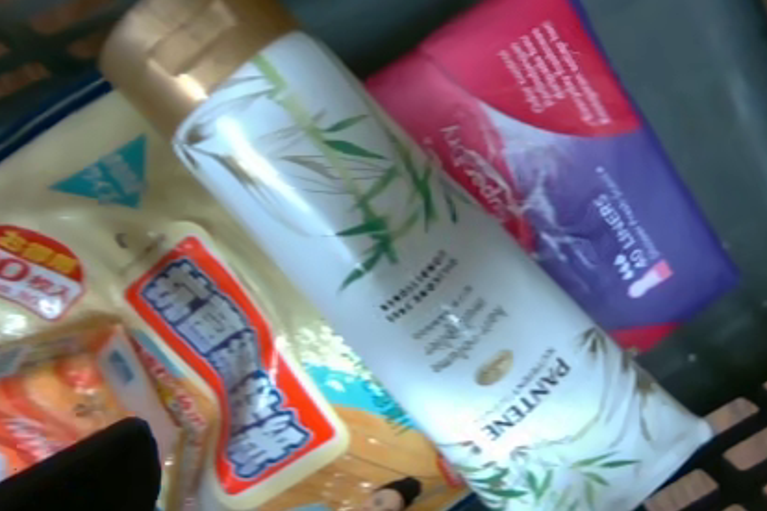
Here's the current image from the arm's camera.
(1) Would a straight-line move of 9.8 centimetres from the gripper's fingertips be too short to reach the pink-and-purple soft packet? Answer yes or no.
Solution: Yes
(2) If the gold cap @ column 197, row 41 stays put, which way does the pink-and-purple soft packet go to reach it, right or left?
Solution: Left
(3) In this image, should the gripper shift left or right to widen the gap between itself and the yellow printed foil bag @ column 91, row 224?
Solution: Right
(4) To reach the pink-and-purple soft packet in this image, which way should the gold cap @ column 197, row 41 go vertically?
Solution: Down
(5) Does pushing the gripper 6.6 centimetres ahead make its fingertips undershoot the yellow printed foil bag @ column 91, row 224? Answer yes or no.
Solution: Yes
